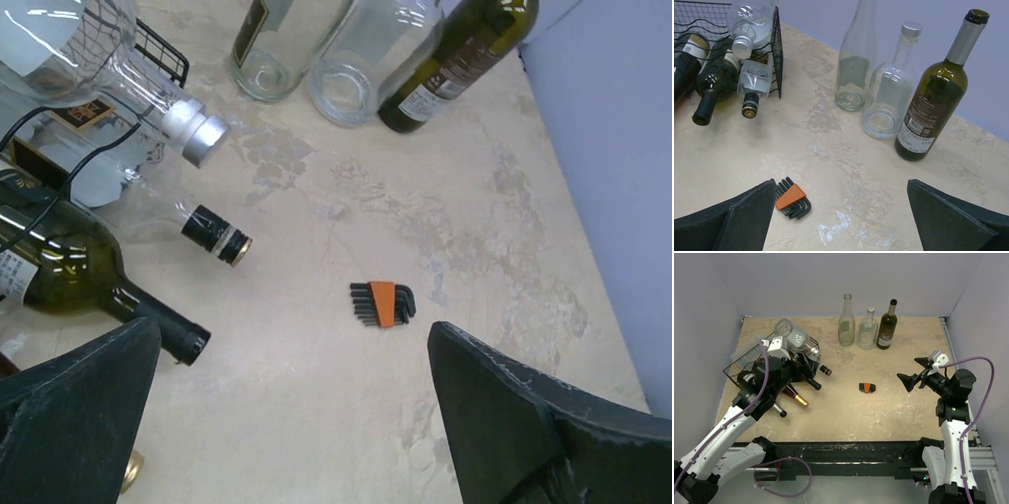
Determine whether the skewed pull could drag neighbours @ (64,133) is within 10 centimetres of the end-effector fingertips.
No

